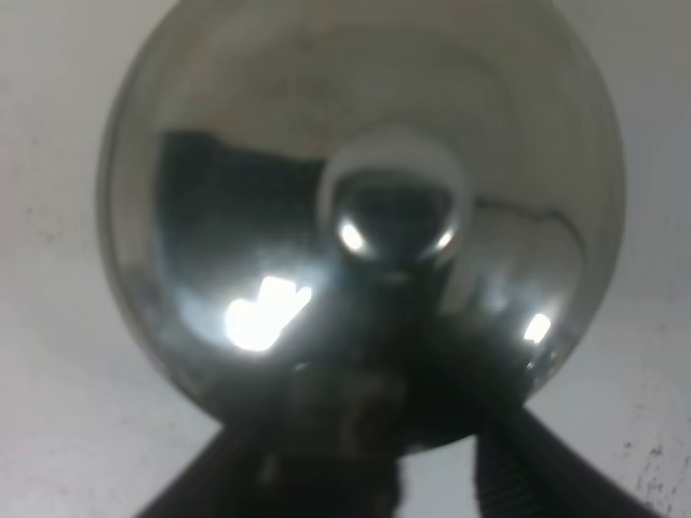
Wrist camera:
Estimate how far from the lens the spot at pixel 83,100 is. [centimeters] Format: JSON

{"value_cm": 17.2}

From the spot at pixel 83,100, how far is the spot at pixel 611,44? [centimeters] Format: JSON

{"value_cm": 14.6}

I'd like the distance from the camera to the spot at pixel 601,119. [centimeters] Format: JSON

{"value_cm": 18.4}

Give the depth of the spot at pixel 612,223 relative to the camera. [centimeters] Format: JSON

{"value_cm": 18.5}

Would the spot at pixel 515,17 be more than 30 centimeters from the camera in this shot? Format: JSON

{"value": false}

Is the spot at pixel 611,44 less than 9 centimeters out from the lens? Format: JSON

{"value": false}

